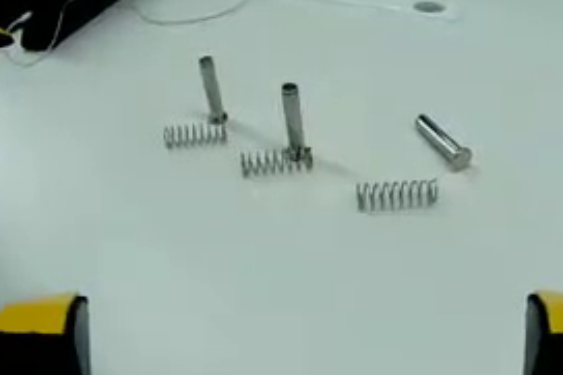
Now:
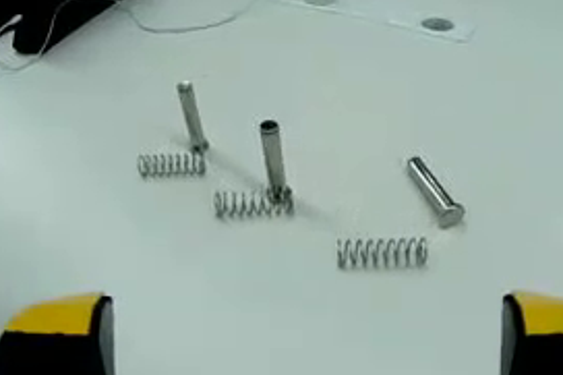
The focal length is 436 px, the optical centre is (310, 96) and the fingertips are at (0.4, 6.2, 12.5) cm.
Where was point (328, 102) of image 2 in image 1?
[335, 75]
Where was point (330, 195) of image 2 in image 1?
[345, 153]
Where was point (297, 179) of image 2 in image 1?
[313, 139]
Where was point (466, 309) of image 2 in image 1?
[476, 258]
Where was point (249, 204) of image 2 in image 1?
[272, 161]
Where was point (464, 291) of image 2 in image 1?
[475, 239]
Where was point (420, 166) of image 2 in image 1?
[427, 121]
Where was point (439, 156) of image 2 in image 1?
[443, 113]
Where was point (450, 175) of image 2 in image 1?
[454, 126]
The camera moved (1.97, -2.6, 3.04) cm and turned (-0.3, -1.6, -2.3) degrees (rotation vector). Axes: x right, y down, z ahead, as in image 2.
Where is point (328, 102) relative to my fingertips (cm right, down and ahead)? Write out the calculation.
Match in image 1: (335, 75)
Lens distortion: small
With the camera's turn undone = (335, 75) rotated by (0.3, 1.6, 2.3) degrees = (348, 74)
Parallax in y = 74 - 102 = -28 px
Pixels from centre = 74 - 96 = -22 px
Depth = (focal length × move down - pixels from centre × move ahead) / parallax = (436 × (-2.6) - (-22) × 3.04) / (-28) = (-1133.6 - (-66.88)) / (-28) = -1066.72 / (-28) = 38.1 cm
Right of the camera = (x - centre x) × depth / focal length = (328 - 310) × 38.1 / 436 = 1.6 cm
Down from the camera = (y - centre y) × depth / focal length = (102 - 96) × 38.1 / 436 = 0.5 cm
From the fingertips = (right, down, depth) - fingertips = (1.6, 0.5, 38.1) - (0.4, 6.2, 12.5) = (1.2, -5.7, 25.6) cm
Between the fingers? no
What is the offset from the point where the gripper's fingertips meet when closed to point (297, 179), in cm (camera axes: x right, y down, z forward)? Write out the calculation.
Match in image 1: (313, 139)
Lens distortion: small
With the camera's turn undone = (313, 139) rotated by (0.3, 1.6, 2.3) degrees = (323, 137)
Parallax in y = 137 - 179 = -42 px
Pixels from centre = 137 - 96 = 41 px
Depth = (focal length × move down - pixels from centre × move ahead) / parallax = (436 × (-2.6) - 41 × 3.04) / (-42) = (-1133.6 - 124.64) / (-42) = -1258.24 / (-42) = 30.0 cm
Right of the camera = (x - centre x) × depth / focal length = (297 - 310) × 30.0 / 436 = -0.9 cm
Down from the camera = (y - centre y) × depth / focal length = (179 - 96) × 30.0 / 436 = 5.7 cm
From the fingertips = (right, down, depth) - fingertips = (-0.9, 5.7, 30.0) - (0.4, 6.2, 12.5) = (-1.3, -0.5, 17.5) cm
Between the fingers? no
